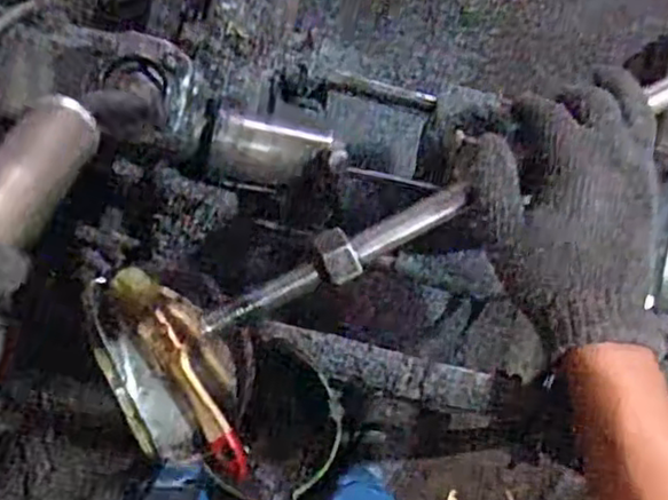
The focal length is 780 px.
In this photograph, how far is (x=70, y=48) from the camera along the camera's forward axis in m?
0.53

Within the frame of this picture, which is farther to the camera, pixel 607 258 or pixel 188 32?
pixel 188 32

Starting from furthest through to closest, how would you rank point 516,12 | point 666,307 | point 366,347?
point 516,12 → point 366,347 → point 666,307

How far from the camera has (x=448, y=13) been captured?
139.5 centimetres

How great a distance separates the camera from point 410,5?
1383 millimetres

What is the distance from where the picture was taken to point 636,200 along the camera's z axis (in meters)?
0.41

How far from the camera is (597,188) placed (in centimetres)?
40.4

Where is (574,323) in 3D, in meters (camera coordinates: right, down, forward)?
(0.124, 0.038, 0.388)

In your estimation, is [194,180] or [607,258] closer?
[607,258]

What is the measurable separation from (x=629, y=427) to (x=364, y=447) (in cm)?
88.6

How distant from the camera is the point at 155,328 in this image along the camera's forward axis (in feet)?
1.94

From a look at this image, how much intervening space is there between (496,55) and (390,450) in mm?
717

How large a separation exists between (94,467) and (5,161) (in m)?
0.30

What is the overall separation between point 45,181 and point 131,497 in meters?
0.31

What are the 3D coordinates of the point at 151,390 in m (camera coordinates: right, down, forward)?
(-0.137, 0.108, 0.599)

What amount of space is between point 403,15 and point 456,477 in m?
0.82

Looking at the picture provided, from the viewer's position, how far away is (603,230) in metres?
0.40

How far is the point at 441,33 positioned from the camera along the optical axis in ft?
4.55

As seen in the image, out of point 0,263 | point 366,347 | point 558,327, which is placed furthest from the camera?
point 366,347

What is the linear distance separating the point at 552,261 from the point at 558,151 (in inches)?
2.37

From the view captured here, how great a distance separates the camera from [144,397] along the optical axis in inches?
23.52

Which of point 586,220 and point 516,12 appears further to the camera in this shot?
point 516,12

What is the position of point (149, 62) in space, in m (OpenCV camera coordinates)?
(-0.108, -0.110, 0.481)
